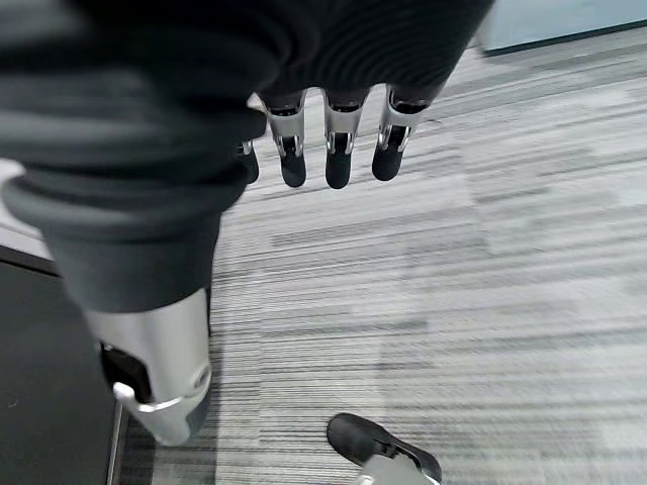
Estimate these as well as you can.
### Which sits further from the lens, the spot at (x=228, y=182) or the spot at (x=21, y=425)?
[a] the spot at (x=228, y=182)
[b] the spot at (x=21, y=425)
[b] the spot at (x=21, y=425)

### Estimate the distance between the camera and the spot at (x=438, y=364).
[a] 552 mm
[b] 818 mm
[a] 552 mm

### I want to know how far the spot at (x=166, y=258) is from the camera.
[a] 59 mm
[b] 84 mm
[a] 59 mm

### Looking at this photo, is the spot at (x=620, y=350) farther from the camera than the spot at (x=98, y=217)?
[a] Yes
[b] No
[a] Yes

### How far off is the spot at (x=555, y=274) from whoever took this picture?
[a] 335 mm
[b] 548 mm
[b] 548 mm

